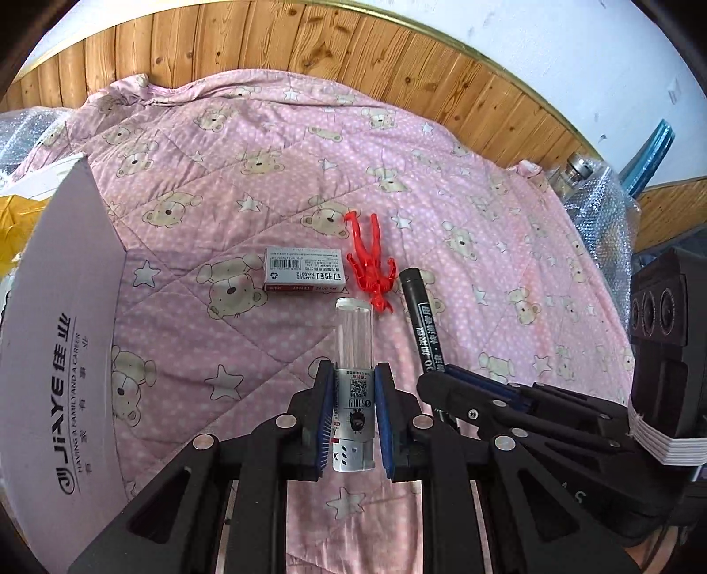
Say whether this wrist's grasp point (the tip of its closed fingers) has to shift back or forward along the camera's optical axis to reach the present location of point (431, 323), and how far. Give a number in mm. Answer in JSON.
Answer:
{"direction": "forward", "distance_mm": 21}

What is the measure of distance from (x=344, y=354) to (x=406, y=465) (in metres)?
0.060

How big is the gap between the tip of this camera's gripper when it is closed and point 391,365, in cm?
10.0

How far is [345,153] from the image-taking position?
35.1 cm

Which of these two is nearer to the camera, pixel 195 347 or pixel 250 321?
pixel 195 347

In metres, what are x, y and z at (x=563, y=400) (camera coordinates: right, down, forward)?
(0.119, 0.058, 0.112)

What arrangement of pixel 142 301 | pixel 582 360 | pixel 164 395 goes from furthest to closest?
pixel 582 360
pixel 142 301
pixel 164 395

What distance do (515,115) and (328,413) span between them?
26.18 inches

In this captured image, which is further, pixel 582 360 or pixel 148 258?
pixel 582 360

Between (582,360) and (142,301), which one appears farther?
(582,360)

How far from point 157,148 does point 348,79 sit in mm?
342

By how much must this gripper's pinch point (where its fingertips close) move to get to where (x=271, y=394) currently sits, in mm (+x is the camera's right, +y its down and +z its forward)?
(-60, 36, 54)

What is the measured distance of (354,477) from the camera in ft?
0.556

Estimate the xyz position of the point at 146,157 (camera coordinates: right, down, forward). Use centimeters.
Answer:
(-27.2, -18.5, 24.0)

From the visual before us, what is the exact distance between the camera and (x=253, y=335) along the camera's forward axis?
201mm

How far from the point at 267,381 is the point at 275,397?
1.3 cm

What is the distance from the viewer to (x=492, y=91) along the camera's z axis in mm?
375

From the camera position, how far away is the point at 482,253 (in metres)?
0.340

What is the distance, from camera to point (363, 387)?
0.113m

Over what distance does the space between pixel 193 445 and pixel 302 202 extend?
0.266 m

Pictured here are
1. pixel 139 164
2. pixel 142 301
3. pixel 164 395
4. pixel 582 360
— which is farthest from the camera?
pixel 582 360

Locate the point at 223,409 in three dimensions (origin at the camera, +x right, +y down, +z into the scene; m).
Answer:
(-0.093, 0.079, 0.167)

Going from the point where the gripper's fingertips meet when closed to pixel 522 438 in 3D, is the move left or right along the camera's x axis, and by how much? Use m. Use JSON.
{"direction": "right", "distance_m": 0.059}

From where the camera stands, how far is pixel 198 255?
21.6cm

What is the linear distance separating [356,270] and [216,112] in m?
0.332

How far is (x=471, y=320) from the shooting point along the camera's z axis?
0.901 feet

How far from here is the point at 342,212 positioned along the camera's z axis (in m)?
0.292
